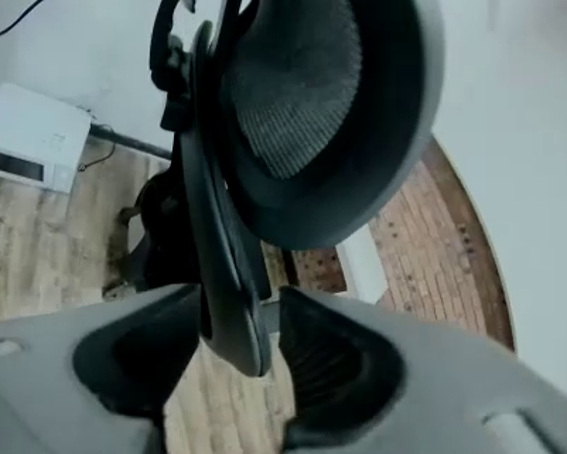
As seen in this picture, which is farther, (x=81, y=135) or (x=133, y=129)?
(x=133, y=129)

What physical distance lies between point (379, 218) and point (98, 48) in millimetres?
1999

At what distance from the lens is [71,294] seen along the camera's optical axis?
2.192ft

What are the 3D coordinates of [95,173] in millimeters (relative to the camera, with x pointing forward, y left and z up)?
(852, 1006, 246)

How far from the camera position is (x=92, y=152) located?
84.0cm

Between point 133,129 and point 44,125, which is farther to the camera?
point 133,129

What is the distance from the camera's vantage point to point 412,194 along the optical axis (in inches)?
59.41

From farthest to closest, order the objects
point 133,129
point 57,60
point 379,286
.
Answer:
1. point 379,286
2. point 133,129
3. point 57,60

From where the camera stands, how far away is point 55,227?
0.654 metres

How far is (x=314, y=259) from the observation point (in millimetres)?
2031

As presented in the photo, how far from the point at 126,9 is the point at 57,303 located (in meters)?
1.239

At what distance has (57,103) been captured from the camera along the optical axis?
50.1 centimetres

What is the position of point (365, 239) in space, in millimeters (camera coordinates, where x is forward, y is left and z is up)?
(1526, -573, -99)

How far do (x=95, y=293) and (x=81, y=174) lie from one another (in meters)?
0.618

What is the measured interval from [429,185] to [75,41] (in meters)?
2.177

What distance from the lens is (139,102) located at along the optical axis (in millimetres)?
789

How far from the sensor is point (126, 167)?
1015mm

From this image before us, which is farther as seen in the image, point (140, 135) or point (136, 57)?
point (140, 135)

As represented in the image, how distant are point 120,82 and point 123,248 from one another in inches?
32.92

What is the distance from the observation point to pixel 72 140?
1.849 ft

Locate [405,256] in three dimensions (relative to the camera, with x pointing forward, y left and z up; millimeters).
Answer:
(1536, -879, -237)

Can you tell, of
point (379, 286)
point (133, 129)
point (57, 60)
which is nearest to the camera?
point (57, 60)

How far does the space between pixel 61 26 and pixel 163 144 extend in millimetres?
885
